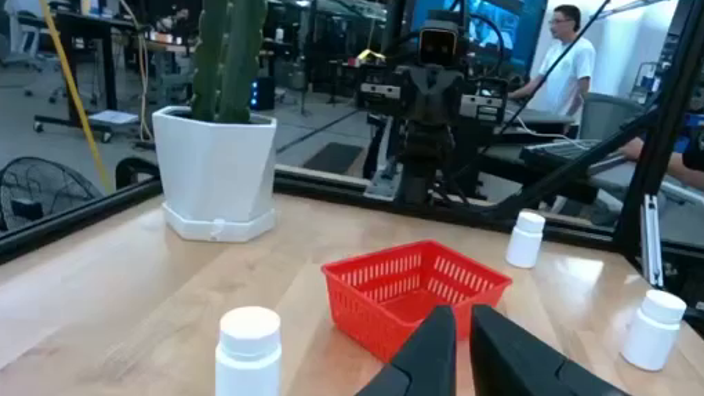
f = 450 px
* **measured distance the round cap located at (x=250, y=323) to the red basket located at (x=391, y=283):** 205 mm
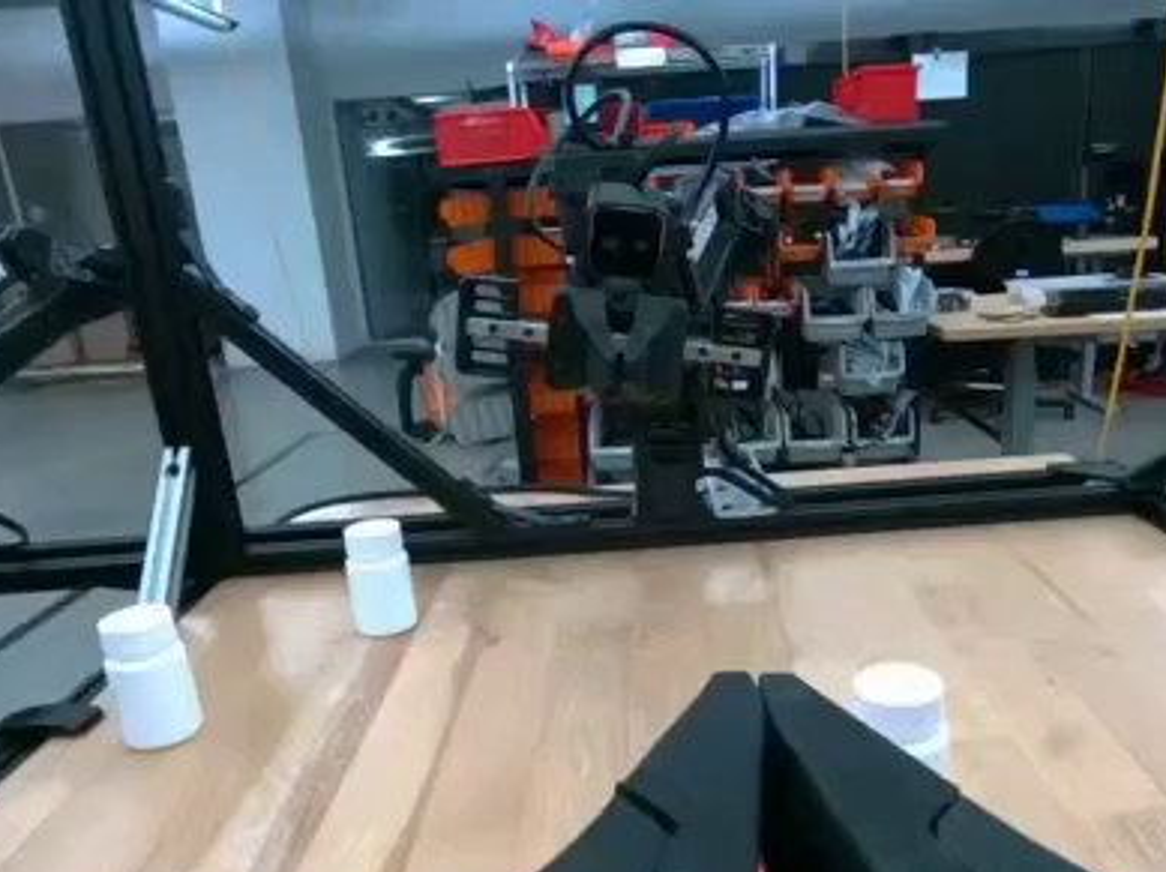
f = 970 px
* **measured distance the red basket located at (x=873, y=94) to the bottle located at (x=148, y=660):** 2286 mm
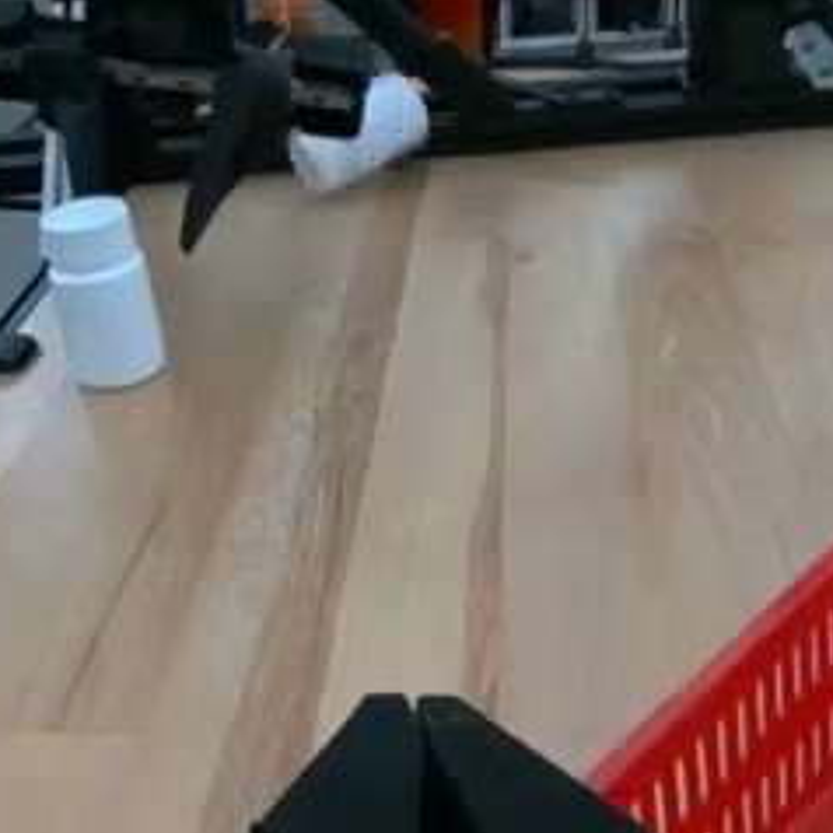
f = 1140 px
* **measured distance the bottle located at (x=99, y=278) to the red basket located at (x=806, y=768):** 320 mm
